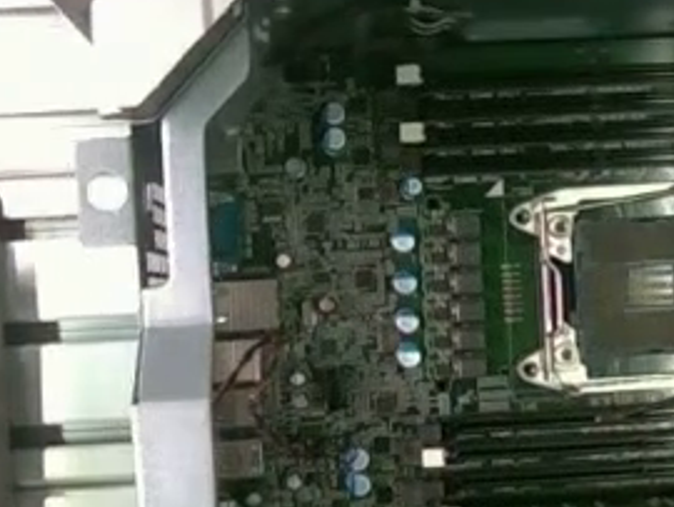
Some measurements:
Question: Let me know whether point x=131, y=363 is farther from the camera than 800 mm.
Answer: No.

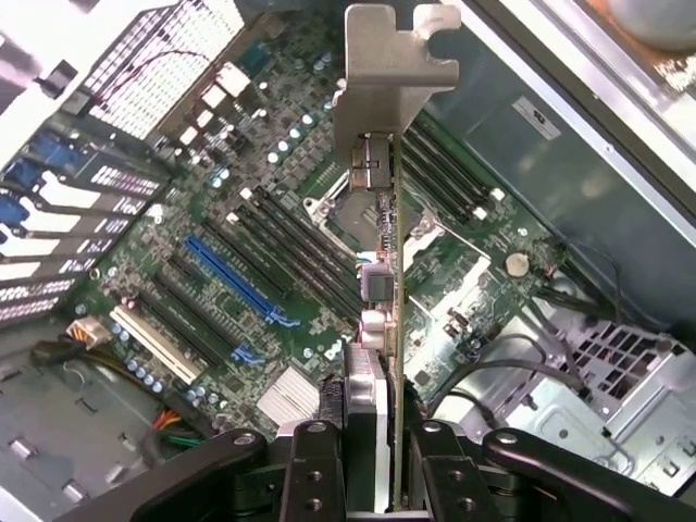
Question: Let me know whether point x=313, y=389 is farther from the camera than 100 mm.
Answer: Yes.

